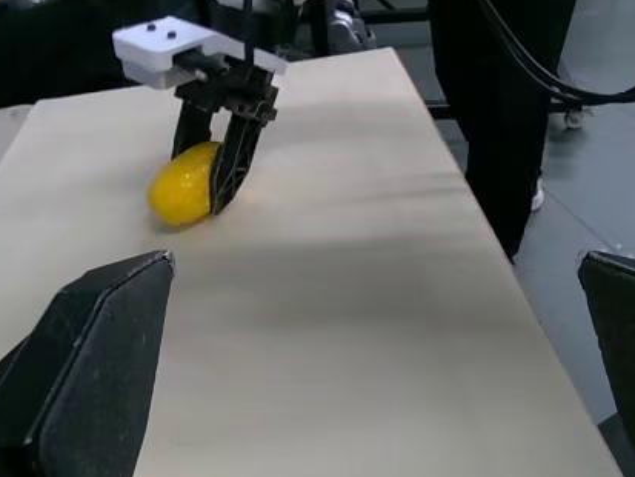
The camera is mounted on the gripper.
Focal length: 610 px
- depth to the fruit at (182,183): 429 millimeters.
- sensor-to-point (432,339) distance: 334 millimeters.
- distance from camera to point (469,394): 303 millimeters.
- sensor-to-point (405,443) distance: 286 millimeters.
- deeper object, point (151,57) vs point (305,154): Point (305,154).
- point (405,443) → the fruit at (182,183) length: 239 millimeters.
